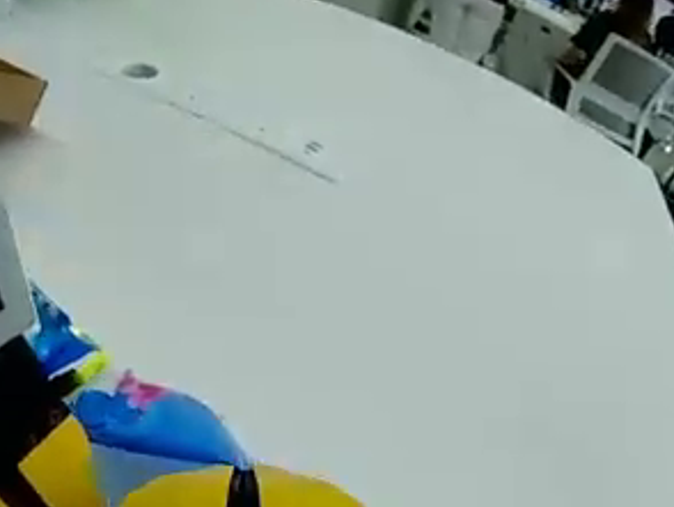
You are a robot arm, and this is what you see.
Compared to the point at [367, 317], how much farther from the lens is the point at [505, 306]? -> 5.1 centimeters
Please tell me whether the point at [402, 331] or the point at [647, 248] is farther from the camera. -> the point at [647, 248]
Depth reading at the point at [578, 264]? -> 43.6 centimeters
I'd like the distance from the camera to the point at [232, 189]. -> 35.8 centimeters
distance camera the point at [301, 246] -> 33.3 centimeters
